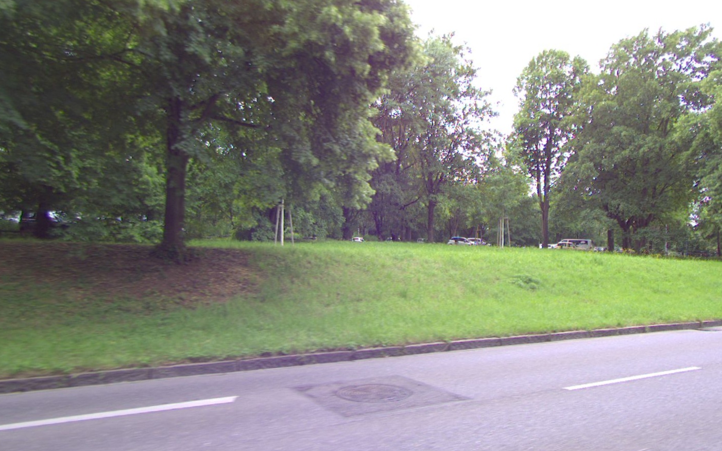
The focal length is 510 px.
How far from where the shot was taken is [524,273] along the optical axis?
16.9m

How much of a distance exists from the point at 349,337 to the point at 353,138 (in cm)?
442

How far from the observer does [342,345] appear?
827 cm

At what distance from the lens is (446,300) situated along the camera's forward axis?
12953 millimetres

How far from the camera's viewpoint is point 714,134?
31096 millimetres

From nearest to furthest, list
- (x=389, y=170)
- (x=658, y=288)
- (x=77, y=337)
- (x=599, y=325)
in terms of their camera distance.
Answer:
(x=77, y=337) → (x=599, y=325) → (x=658, y=288) → (x=389, y=170)

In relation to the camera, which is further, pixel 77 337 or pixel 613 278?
pixel 613 278

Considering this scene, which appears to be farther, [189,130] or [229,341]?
[189,130]

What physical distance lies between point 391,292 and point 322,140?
13.3ft

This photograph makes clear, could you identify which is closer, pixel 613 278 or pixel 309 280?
pixel 309 280

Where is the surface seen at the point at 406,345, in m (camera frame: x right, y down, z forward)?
(0.81, 2.04, 8.85)

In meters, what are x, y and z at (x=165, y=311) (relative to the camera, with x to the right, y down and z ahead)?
(-3.84, 1.64, 9.95)

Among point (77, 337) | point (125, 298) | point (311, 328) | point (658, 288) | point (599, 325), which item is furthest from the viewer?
point (658, 288)

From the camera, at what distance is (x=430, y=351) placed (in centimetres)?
868

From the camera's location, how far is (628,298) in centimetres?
1520

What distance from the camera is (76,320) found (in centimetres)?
924

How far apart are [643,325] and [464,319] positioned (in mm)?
5087

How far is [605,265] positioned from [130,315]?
56.4ft

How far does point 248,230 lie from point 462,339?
27158 mm

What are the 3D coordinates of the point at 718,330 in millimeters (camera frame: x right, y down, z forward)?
(8306, 2348, 11508)

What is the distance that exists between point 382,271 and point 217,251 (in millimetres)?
4657

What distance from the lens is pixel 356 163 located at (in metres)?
10.9

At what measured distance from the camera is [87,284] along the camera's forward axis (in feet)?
35.8
